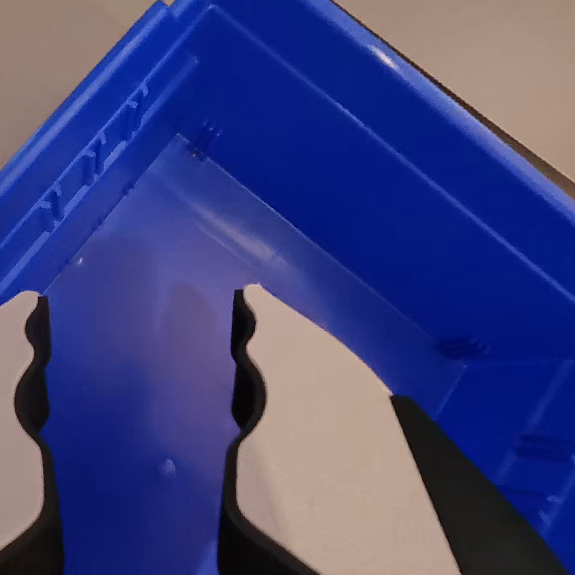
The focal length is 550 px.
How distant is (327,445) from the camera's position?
8.7cm

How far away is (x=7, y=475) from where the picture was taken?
0.069 meters

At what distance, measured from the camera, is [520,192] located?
202 millimetres

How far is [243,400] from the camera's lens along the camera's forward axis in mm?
106

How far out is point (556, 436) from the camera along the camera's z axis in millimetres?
235

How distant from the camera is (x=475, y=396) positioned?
279 millimetres
